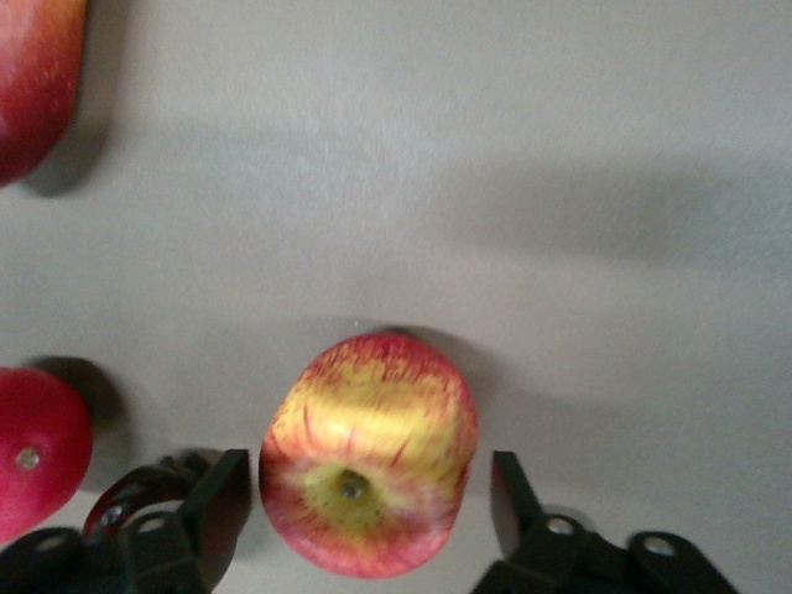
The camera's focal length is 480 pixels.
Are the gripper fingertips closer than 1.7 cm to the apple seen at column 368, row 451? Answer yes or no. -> no
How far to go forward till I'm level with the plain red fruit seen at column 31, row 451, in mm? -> 28 mm
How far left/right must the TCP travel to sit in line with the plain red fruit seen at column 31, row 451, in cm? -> left 13.9 cm
